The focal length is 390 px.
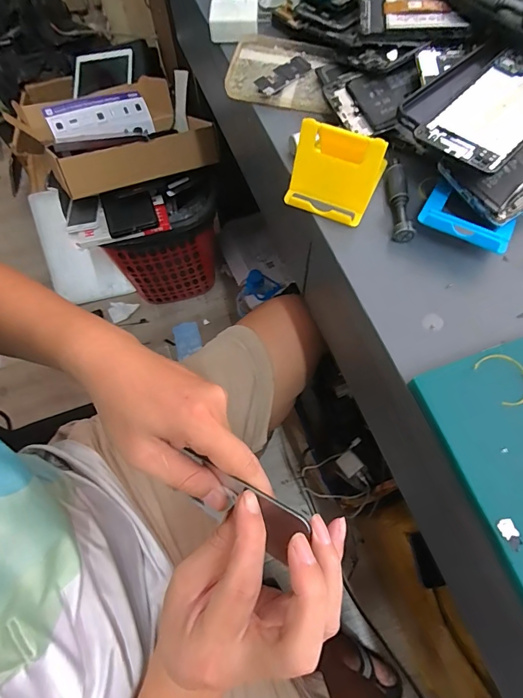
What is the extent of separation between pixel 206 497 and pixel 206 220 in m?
0.671

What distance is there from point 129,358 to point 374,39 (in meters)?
0.379

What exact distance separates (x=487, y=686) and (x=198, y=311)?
0.965m

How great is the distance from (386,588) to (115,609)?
0.735 metres

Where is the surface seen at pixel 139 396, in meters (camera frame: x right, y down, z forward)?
(-0.082, 0.032, 0.264)

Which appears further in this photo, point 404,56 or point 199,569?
point 404,56

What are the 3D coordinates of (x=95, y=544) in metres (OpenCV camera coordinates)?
(-0.147, 0.172, 0.348)

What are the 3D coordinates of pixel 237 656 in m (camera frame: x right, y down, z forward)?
(-0.013, 0.172, 0.221)

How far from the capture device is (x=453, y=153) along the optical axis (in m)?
0.307

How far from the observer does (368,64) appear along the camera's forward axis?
0.375 meters

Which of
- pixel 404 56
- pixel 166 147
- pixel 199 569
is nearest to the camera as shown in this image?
pixel 199 569

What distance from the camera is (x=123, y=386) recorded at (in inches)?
10.71

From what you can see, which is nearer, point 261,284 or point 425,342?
point 425,342

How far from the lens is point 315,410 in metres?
0.801

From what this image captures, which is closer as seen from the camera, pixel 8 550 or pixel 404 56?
pixel 8 550

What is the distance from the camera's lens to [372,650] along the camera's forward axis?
0.820 metres

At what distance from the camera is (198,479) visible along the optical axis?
0.272 metres

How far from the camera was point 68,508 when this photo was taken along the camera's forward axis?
0.362m

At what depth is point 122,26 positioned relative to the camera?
1.252 meters

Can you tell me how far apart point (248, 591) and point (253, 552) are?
0.063ft

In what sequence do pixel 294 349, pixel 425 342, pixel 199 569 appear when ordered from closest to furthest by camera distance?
1. pixel 199 569
2. pixel 425 342
3. pixel 294 349

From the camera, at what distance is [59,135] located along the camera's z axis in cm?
82.4

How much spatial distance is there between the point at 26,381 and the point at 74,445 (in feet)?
2.421
